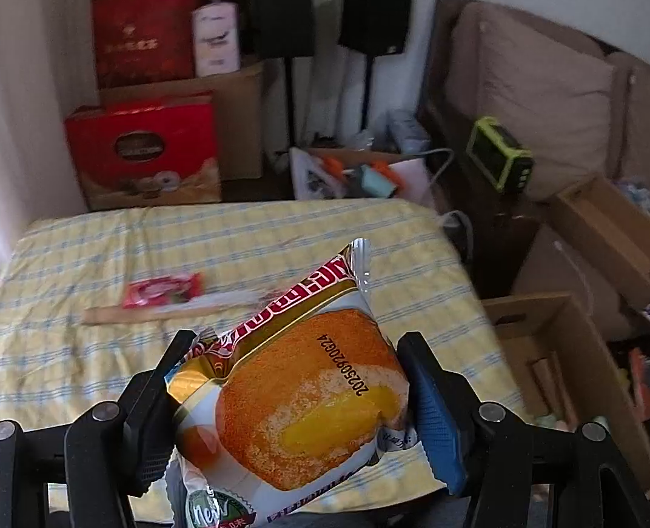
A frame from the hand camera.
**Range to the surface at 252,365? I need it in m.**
0.090m.

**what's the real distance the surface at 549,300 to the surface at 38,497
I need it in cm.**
67.0cm.

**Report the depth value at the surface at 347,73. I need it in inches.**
41.8in.

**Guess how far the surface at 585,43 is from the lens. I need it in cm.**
86.5cm.

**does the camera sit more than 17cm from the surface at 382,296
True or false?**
True.

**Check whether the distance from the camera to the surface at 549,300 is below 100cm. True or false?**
True.

